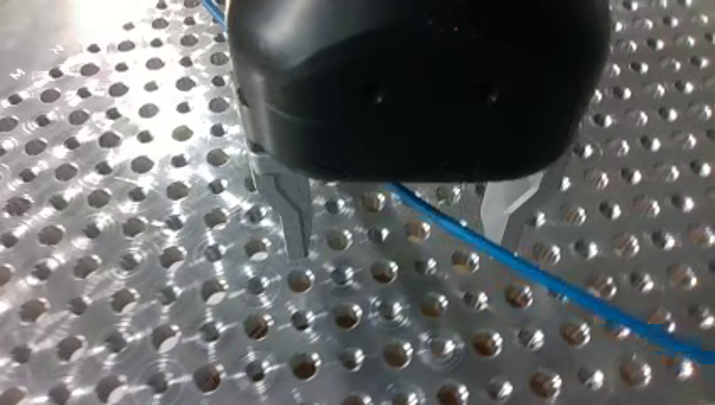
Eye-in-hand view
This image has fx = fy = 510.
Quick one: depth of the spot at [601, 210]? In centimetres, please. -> approx. 18.9 cm
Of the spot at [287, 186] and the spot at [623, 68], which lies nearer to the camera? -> the spot at [287, 186]
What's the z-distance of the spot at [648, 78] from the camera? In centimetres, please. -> approx. 22.5 cm
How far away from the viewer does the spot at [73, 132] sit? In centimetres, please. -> approx. 20.7 cm
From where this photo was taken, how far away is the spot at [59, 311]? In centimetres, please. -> approx. 16.6 cm
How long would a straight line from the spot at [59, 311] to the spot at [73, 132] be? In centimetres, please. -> approx. 7.9 cm
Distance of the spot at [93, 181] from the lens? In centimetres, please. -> approx. 19.4 cm
